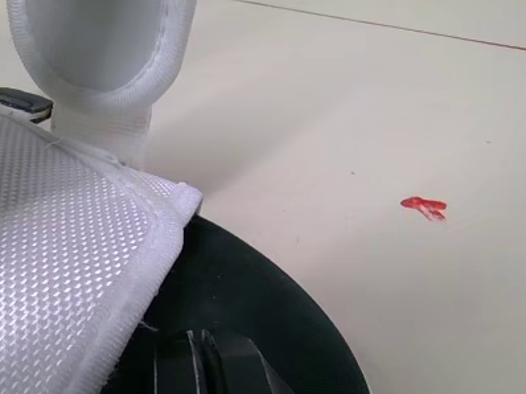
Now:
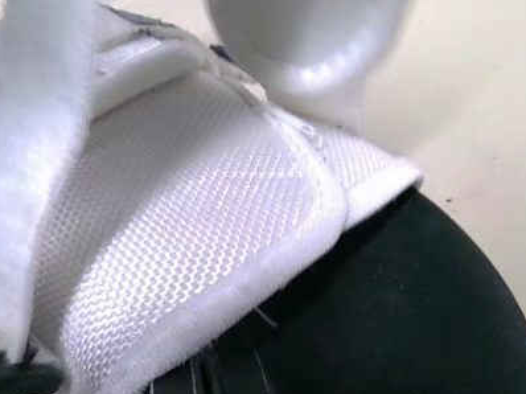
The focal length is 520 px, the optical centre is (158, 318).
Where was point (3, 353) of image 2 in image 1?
moved
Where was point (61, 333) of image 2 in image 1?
moved
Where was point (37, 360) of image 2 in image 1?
moved
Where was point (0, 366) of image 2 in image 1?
moved
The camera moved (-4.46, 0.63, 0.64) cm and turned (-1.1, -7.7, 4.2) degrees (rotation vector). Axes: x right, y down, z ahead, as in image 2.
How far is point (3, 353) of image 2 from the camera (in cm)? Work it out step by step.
Same point in image 1: it moved, so can't triangulate
Estimated depth ≈ 8.5 cm
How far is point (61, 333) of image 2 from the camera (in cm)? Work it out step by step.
Same point in image 1: it moved, so can't triangulate
Estimated depth ≈ 8.5 cm
